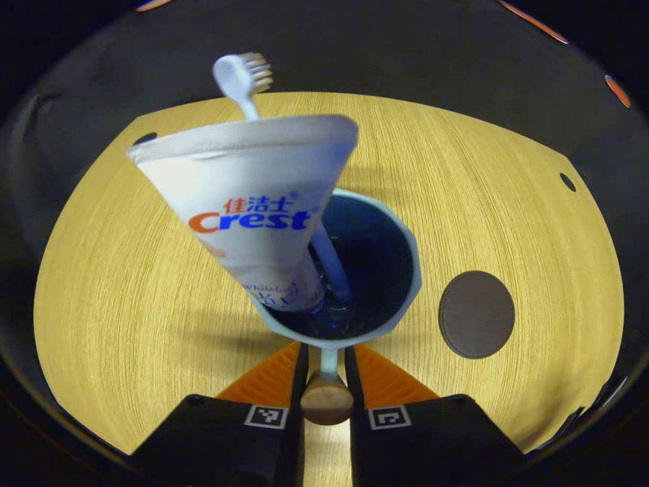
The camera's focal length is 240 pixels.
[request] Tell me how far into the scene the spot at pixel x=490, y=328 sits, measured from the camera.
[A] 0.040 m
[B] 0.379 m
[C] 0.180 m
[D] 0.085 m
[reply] [C] 0.180 m
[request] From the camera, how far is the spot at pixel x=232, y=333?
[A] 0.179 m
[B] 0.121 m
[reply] [A] 0.179 m
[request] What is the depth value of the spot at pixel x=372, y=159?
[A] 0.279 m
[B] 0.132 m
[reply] [A] 0.279 m
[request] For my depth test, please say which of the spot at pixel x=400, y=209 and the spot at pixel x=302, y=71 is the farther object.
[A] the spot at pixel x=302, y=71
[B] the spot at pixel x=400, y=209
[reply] [A] the spot at pixel x=302, y=71
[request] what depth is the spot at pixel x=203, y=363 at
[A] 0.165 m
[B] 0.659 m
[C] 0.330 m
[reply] [A] 0.165 m
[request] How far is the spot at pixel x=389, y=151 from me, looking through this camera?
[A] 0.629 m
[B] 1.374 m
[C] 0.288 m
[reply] [C] 0.288 m
